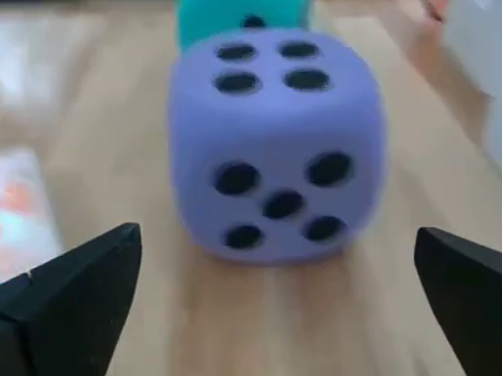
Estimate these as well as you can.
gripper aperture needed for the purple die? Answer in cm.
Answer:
7.9 centimeters.
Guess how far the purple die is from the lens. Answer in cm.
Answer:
13.6 centimeters.
